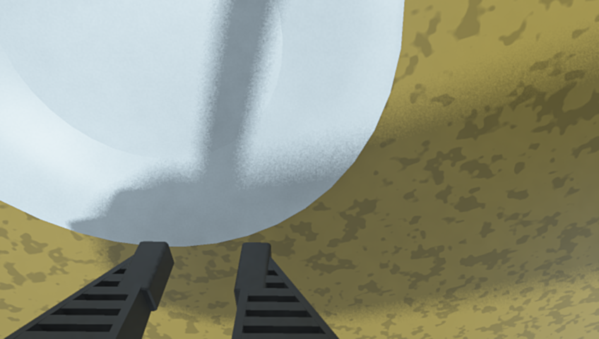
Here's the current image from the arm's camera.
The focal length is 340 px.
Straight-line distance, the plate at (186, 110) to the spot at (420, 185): 4.1 in.
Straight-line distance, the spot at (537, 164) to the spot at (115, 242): 7.8 in.
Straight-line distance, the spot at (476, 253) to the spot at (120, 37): 7.5 in.
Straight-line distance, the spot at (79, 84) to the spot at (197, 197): 2.2 in.
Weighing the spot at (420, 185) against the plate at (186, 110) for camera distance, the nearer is the plate at (186, 110).
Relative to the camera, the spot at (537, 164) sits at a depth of 5.9 in.
